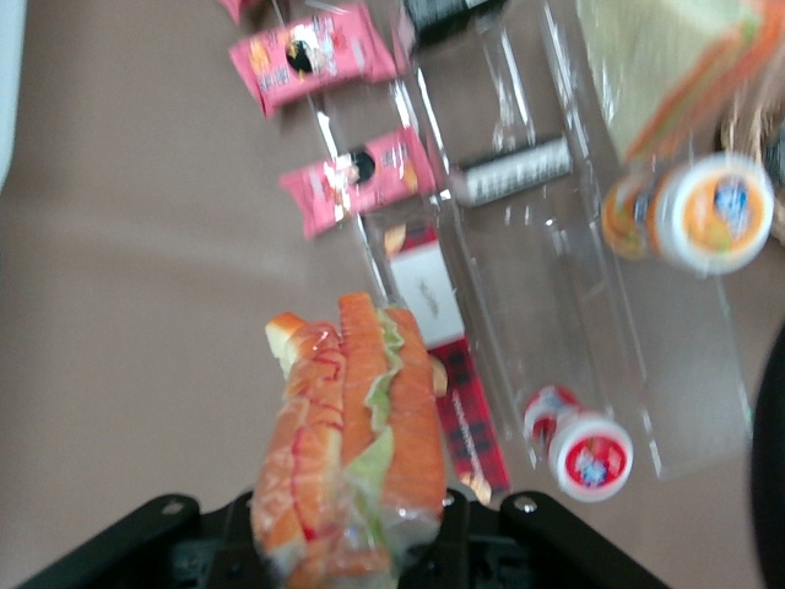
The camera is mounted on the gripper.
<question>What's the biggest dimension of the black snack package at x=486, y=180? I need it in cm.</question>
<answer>~8.2 centimetres</answer>
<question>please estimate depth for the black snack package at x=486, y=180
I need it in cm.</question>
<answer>~31.9 centimetres</answer>
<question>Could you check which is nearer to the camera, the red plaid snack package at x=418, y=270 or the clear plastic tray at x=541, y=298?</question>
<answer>the red plaid snack package</answer>
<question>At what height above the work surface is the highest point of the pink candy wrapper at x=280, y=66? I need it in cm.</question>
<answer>~6.7 centimetres</answer>
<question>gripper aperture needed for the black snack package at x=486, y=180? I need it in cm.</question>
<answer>~2.7 centimetres</answer>
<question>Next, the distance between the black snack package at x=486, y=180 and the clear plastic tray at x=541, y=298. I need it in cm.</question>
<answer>~19.8 centimetres</answer>
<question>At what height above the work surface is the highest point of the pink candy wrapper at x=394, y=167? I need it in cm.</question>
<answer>~6.9 centimetres</answer>
